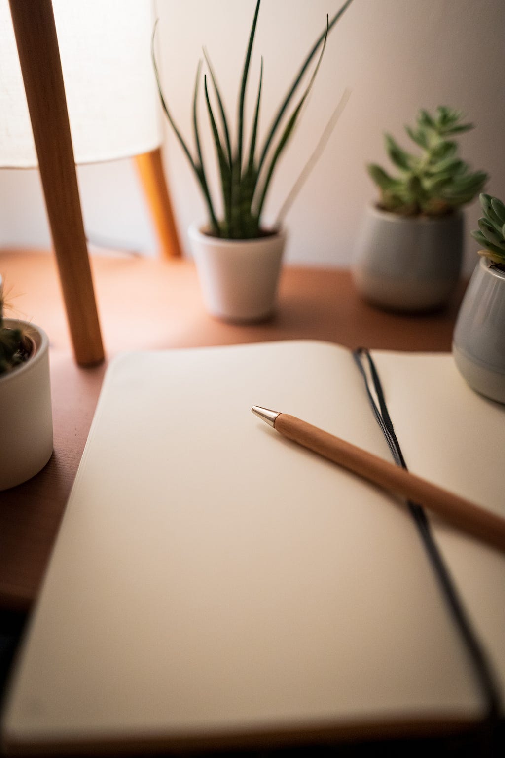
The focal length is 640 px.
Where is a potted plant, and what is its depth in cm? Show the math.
Position in the image: (418, 219)
Edge pixels: (394, 308), (445, 107)
Size in pixels = sqrt((445 - 394)**2 + (308 - 107)**2) = 207 px
Actual size ~ 15.5 cm
Distance = focal length * actual size / size in pixels = 640 * 15.5 / 207 = 47.9 cm
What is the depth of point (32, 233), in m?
0.66
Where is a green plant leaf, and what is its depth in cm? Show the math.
Position in the image: (181, 141)
Edge pixels: (155, 22), (217, 233)
Size in pixels = sqrt((217 - 155)**2 + (233 - 22)**2) = 220 px
Actual size ~ 15.7 cm
Distance = focal length * actual size / size in pixels = 640 * 15.7 / 220 = 45.7 cm
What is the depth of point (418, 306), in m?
0.50
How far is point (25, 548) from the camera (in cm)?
31.9
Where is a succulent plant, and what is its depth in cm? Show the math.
Position in the image: (428, 169)
Edge pixels: (401, 213), (460, 113)
Size in pixels = sqrt((460 - 401)**2 + (213 - 113)**2) = 116 px
Actual size ~ 8.5 cm
Distance = focal length * actual size / size in pixels = 640 * 8.5 / 116 = 46.9 cm
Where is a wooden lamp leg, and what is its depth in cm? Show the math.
Position in the image: (159, 201)
Edge pixels: (146, 152), (173, 257)
Size in pixels = sqrt((173 - 146)**2 + (257 - 152)**2) = 108 px
Actual size ~ 9.7 cm
Distance = focal length * actual size / size in pixels = 640 * 9.7 / 108 = 57.5 cm
